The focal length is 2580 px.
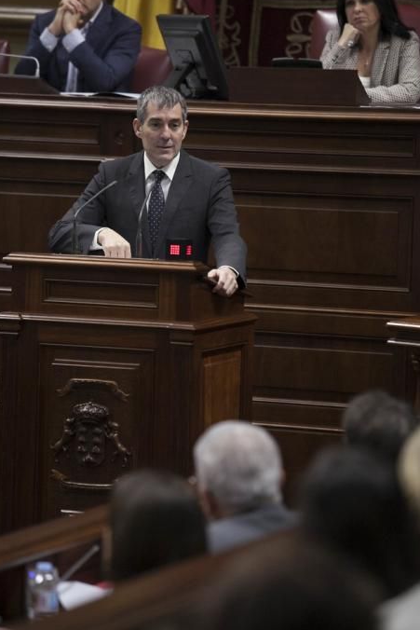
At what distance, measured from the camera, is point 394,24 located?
1202cm

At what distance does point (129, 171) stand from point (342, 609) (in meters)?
7.00

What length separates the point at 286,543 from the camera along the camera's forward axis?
108 inches

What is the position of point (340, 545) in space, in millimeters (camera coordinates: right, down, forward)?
(156, 276, 3084)

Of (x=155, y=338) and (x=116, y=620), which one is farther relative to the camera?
(x=155, y=338)

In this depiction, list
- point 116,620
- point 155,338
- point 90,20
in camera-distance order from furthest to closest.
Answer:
point 90,20, point 155,338, point 116,620

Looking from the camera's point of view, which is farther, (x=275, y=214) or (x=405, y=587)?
(x=275, y=214)

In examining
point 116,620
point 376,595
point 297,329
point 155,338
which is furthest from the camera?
point 297,329

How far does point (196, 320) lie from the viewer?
804cm

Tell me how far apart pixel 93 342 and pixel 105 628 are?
5079 mm

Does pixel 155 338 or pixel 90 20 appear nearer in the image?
pixel 155 338

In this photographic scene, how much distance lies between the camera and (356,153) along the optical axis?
10.7 metres

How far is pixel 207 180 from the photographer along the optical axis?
9344mm

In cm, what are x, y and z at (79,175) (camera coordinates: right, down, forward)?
(-56, -60, 1116)

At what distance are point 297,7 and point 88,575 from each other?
12.7 metres

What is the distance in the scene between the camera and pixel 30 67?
12.8 metres

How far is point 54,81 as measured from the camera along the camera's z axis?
504 inches

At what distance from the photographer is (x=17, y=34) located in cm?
1627

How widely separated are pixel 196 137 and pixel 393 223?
101 cm

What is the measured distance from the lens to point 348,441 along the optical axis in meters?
4.80

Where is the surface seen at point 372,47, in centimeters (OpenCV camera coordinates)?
(77, -126, 1219)

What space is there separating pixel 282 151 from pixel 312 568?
8.38 meters

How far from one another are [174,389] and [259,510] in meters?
3.71
